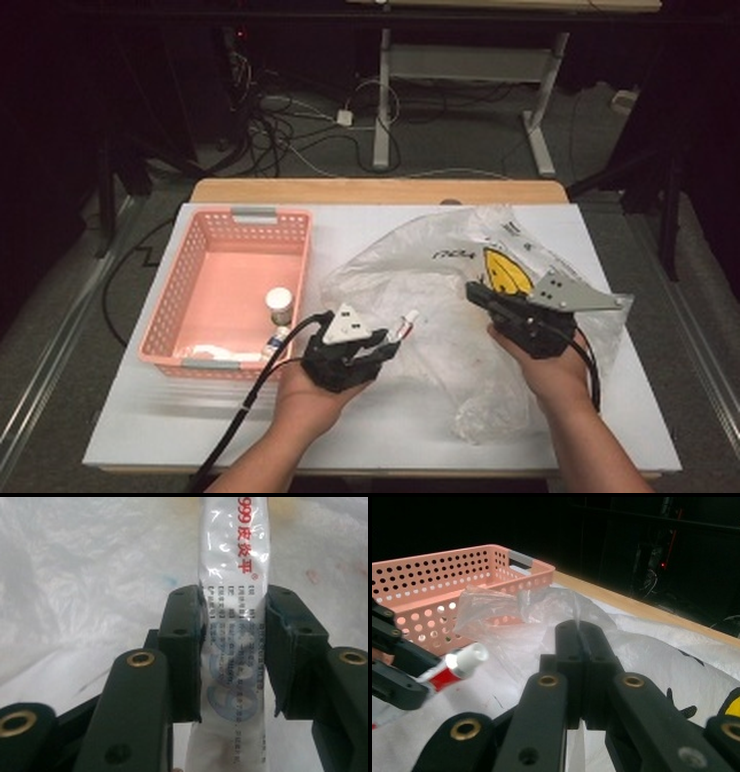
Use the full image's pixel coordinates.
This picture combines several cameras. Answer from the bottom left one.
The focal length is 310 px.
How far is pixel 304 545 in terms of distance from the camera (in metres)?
0.249

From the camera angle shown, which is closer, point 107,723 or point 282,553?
point 107,723

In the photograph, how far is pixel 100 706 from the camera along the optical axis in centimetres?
6.2

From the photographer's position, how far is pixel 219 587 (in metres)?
0.092

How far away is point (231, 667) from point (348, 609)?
0.507 feet

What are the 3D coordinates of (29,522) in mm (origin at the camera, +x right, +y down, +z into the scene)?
(-116, -85, 248)

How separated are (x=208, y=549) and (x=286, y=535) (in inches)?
7.51

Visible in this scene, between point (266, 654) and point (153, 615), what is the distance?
4.67 inches

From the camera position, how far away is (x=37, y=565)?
0.224 metres

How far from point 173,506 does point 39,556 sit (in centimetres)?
11.6

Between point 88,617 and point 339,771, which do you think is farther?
point 88,617

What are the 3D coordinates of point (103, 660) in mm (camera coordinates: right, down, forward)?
(-46, 15, 186)

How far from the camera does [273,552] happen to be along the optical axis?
0.243m

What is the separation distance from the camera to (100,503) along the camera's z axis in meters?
0.268

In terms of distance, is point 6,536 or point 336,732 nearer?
point 336,732

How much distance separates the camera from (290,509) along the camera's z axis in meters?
0.276

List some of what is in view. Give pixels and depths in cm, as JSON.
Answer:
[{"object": "tube", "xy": [235, 604], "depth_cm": 9.3}, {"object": "bag", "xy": [38, 566], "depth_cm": 22.3}]

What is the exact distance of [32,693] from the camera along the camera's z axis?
17.5 cm
